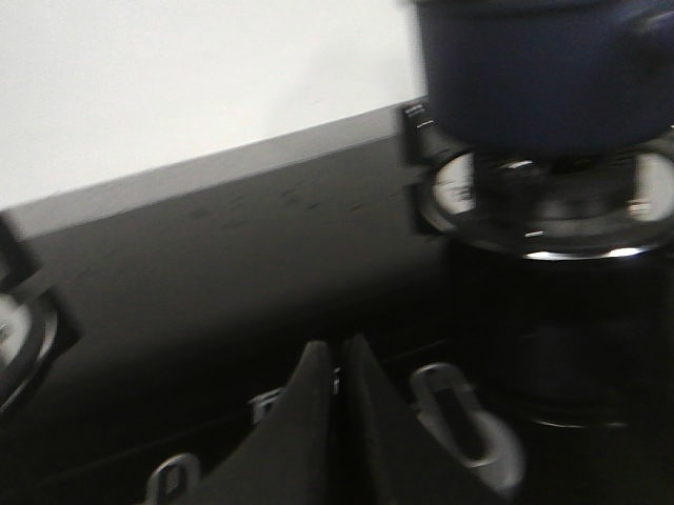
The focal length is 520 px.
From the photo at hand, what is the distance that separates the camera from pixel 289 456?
0.063m

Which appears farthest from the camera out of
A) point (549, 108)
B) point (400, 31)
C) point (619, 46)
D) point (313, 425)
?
point (400, 31)

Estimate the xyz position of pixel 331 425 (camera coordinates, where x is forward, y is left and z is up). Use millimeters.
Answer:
(78, 1, -29)

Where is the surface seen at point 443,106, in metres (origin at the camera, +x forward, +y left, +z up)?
(0.313, -0.064, 0.075)

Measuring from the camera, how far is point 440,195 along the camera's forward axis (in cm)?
37.5

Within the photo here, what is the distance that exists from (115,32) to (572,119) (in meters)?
0.408

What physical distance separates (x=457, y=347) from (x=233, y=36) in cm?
38.9

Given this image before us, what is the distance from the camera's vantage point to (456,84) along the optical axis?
294mm

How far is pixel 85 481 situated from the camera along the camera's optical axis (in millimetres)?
231

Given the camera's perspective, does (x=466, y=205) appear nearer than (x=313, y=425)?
No

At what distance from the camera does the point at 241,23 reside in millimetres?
510

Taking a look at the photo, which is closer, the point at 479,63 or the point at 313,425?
the point at 313,425

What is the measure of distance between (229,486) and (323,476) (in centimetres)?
1.3

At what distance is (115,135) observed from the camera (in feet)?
1.707

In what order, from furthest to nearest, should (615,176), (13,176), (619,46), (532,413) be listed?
(13,176) > (615,176) > (619,46) > (532,413)

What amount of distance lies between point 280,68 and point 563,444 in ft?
1.454

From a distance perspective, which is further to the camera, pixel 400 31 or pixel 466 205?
pixel 400 31

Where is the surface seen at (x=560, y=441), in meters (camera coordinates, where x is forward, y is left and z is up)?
(0.209, -0.089, -0.084)

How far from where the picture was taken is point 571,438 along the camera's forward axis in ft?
0.689

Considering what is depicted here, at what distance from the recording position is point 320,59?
0.549m

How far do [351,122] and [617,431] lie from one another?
1.372ft

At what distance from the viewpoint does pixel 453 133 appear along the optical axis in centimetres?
31.9

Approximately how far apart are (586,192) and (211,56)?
0.370 m
